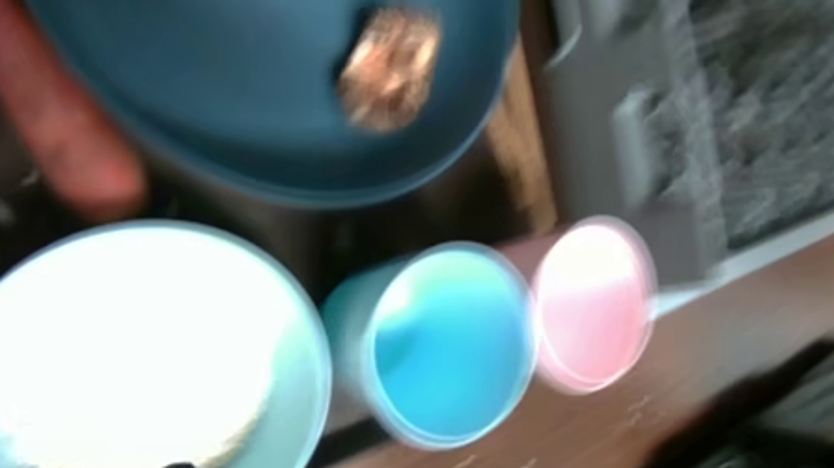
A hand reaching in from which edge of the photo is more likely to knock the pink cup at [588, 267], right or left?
right
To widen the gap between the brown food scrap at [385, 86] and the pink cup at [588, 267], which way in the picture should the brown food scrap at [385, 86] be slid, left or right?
left
